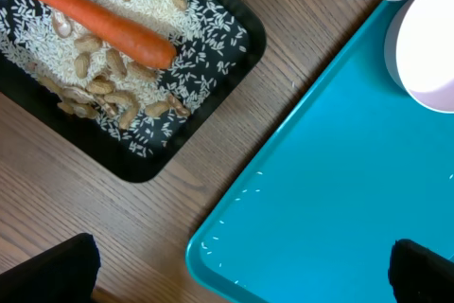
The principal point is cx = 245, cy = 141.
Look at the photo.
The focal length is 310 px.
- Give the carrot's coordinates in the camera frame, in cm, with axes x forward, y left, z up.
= 25.8, 8.5, 8.1
